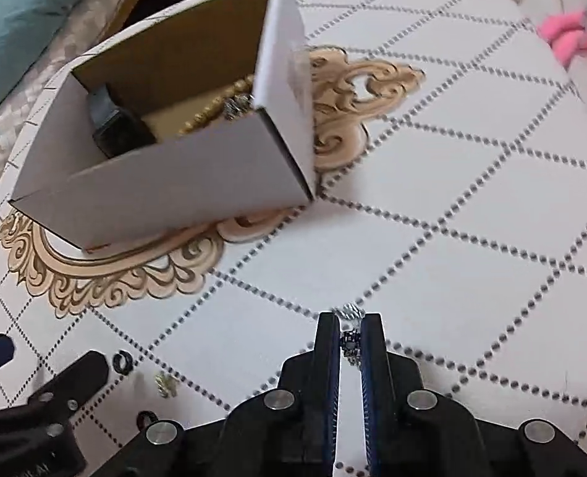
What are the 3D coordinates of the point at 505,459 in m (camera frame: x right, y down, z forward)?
(0.036, 0.041, 0.053)

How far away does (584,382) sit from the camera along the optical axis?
0.114m

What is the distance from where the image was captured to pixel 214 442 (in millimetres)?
66

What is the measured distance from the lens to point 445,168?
17.6 centimetres

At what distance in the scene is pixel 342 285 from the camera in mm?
170

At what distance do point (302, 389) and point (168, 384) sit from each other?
0.418ft

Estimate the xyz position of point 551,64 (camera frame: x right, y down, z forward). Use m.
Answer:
(0.158, -0.110, 0.179)

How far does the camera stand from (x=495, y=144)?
0.567 feet

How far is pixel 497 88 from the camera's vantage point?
0.186 meters

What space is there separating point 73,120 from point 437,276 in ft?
0.862

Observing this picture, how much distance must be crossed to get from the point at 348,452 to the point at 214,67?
24.5cm

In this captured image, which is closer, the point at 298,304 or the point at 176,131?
the point at 298,304

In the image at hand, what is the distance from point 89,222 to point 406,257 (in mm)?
180

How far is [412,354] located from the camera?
14.7 cm

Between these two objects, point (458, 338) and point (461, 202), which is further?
point (461, 202)

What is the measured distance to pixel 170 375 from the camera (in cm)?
18.1

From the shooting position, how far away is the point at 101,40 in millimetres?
593

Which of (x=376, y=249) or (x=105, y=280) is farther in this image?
(x=105, y=280)

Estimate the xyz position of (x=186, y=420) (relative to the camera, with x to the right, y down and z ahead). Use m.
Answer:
(-0.055, 0.089, 0.168)

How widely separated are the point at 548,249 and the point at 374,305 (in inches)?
3.30

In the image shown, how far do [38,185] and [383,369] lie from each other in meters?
0.235

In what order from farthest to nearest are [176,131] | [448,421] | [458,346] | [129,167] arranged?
[176,131]
[129,167]
[458,346]
[448,421]

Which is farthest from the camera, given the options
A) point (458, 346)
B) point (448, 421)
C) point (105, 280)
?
point (105, 280)
